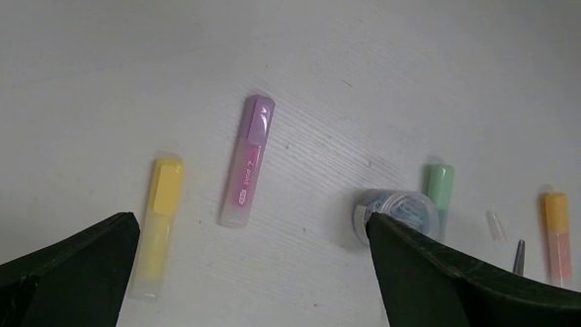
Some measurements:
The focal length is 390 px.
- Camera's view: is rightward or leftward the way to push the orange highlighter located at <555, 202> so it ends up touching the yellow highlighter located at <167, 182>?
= leftward
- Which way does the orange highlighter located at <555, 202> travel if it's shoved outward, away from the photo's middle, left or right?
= right
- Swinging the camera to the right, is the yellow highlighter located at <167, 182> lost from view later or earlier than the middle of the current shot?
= earlier
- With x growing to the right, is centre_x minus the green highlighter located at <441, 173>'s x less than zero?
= yes
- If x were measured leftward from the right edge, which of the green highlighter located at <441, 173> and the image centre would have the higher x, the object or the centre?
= the centre
